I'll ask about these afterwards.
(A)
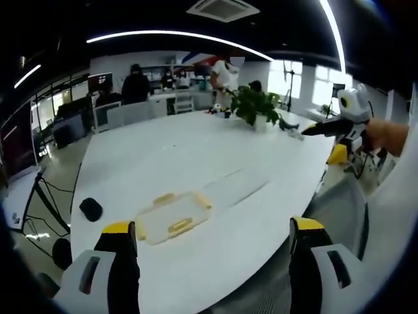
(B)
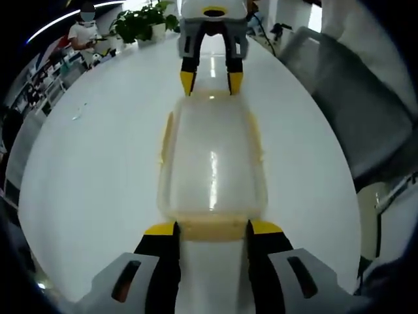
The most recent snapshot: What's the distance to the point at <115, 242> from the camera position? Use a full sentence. From where the picture was taken, the point at <115, 242> is about 0.11 m away.
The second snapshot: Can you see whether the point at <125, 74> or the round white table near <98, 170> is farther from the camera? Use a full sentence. Of the point at <125, 74> and the round white table near <98, 170>, the one sitting further away is the point at <125, 74>.
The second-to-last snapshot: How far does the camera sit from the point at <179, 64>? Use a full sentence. The range from the camera to the point at <179, 64> is 4.16 m.
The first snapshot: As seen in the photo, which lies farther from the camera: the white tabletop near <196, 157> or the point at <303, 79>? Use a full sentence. Between the white tabletop near <196, 157> and the point at <303, 79>, the greater distance from the camera belongs to the point at <303, 79>.
